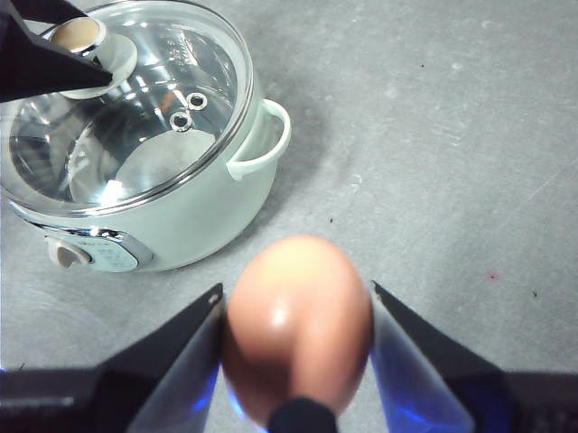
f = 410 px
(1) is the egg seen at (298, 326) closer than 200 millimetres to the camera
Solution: Yes.
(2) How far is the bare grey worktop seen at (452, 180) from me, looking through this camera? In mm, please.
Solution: 428 millimetres.
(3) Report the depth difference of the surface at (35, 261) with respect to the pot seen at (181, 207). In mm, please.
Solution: 121 millimetres.
